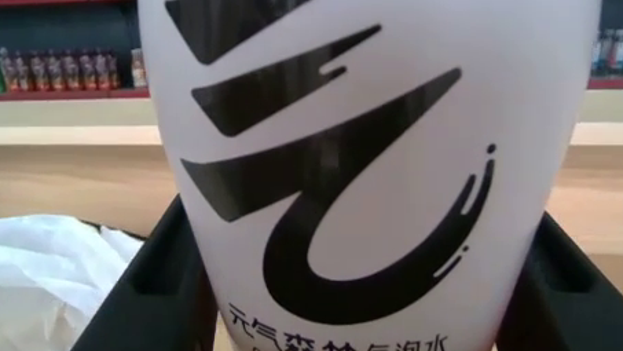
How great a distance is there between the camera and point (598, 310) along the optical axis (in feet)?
0.249

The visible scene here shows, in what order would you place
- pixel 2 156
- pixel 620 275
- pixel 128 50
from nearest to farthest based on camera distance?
pixel 620 275
pixel 2 156
pixel 128 50

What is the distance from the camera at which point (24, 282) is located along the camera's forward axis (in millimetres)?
378

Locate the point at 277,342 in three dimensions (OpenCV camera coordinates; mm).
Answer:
(-6, 30, 80)

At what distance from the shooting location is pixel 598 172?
17.40 inches

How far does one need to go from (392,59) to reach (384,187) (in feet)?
0.057

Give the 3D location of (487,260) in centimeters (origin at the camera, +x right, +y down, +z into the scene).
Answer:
(2.8, 1.4, 7.2)

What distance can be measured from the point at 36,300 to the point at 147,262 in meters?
0.386

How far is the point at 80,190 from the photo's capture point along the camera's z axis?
0.586 metres

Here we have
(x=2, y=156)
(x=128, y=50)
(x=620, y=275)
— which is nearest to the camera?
(x=620, y=275)

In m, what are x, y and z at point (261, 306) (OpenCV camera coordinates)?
(-0.009, 0.022, 0.077)

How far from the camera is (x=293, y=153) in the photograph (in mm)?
62

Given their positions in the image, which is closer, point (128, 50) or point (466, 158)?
point (466, 158)

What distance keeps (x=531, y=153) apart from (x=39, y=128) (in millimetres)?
488

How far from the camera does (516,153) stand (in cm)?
6.2

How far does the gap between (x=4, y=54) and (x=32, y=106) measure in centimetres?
177.4

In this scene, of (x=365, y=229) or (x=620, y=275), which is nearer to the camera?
(x=365, y=229)

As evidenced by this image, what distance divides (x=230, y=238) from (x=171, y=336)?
18mm

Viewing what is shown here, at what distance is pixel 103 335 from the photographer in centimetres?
7.1

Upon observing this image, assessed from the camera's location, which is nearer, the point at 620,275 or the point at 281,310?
the point at 281,310

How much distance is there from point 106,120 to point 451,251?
0.456 meters

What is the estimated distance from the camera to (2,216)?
2.054 ft

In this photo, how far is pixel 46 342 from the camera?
0.406 metres
